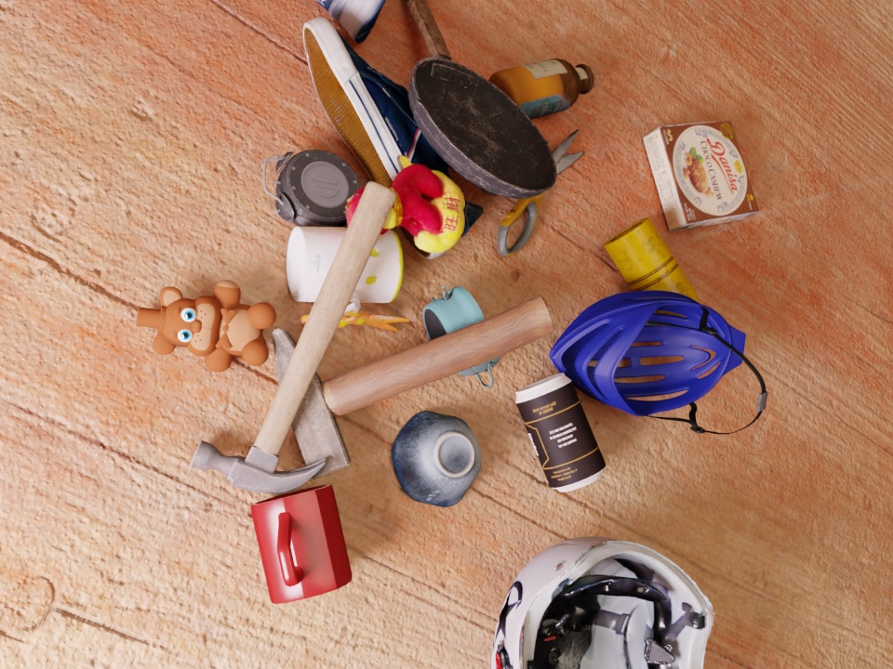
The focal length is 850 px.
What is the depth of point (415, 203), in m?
0.863
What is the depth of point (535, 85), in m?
1.070
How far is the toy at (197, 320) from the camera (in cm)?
85.0
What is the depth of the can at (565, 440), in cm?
101.2
